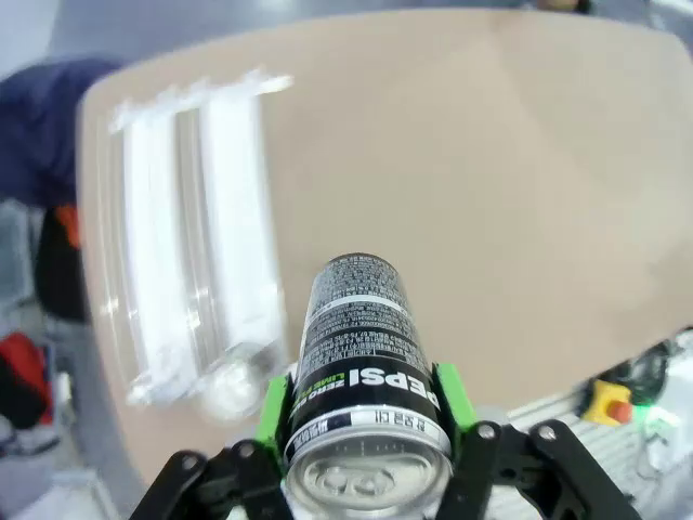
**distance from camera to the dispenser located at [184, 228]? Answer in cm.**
I'd say 45.6 centimetres.

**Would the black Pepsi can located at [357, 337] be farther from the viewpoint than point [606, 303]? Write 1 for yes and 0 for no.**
0

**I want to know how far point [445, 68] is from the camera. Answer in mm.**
I'd estimate 488 millimetres.

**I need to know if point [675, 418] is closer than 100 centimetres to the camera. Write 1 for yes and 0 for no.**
1

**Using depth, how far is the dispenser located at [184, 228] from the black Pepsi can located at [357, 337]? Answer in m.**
That's roughly 0.389 metres.

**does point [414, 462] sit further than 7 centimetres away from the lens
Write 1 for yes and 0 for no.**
1

